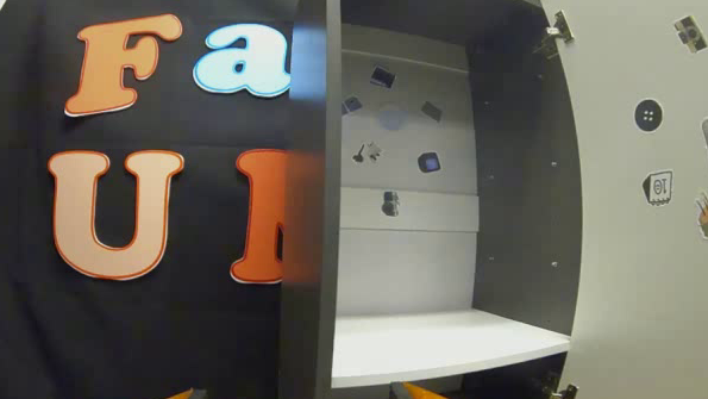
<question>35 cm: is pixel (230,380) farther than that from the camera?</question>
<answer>Yep.</answer>
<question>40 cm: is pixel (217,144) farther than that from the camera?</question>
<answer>Yep.</answer>
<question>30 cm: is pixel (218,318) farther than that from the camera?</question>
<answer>Yep.</answer>
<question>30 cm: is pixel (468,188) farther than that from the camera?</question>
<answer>Yep.</answer>
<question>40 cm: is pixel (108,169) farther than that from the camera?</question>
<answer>Yep.</answer>
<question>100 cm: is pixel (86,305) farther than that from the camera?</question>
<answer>Nope.</answer>
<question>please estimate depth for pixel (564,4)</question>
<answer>44.1 cm.</answer>
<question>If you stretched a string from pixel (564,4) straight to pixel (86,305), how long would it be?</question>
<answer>106.9 cm.</answer>
